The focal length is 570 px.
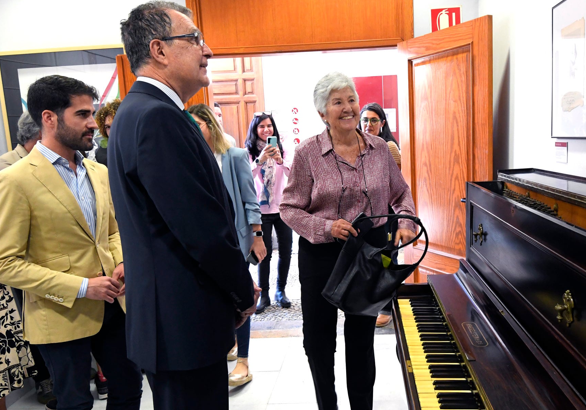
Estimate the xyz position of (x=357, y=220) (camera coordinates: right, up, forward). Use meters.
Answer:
(0.25, -0.06, 2.13)

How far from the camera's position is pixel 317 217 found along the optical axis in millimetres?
2297

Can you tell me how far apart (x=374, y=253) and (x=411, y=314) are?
375 millimetres

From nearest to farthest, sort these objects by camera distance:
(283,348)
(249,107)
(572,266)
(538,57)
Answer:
(572,266), (538,57), (283,348), (249,107)

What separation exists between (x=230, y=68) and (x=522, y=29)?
15.7 ft

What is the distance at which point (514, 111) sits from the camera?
10.7 ft

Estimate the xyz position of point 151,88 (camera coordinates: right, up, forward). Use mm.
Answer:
(-364, 301, 1532)

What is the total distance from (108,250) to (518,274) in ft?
4.92

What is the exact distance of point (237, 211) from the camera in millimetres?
3247

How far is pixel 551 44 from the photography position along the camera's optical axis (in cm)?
257

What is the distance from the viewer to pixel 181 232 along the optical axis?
143 centimetres

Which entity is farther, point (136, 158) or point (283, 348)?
point (283, 348)

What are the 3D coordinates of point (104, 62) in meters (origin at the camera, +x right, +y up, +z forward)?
(-1.41, 1.07, 4.49)

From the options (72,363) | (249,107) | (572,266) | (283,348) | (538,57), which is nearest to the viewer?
(572,266)

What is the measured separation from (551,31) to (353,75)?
4.71 metres

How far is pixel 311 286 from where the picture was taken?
2.39 m

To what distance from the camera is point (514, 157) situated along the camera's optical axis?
3.29m

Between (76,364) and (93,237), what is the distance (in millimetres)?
469

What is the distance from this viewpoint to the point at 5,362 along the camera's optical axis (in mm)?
2838

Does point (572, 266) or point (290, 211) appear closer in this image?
point (572, 266)

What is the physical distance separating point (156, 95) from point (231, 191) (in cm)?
172

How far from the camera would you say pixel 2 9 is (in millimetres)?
4592

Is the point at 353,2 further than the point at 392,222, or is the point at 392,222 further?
the point at 353,2
